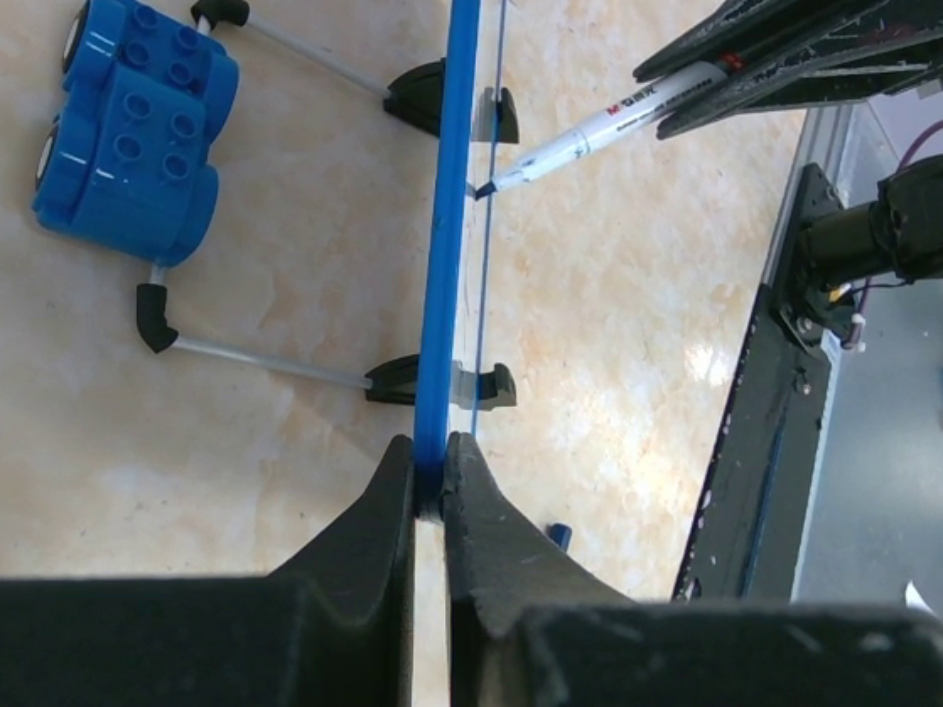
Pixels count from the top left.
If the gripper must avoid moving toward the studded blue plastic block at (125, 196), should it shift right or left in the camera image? right
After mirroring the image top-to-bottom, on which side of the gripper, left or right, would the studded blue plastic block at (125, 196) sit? left
